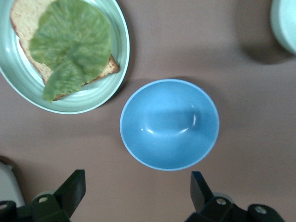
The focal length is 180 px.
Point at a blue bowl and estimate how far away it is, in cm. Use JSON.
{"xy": [169, 124], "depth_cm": 29.2}
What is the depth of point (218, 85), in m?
0.277
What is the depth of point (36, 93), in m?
0.279
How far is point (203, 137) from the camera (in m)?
0.262
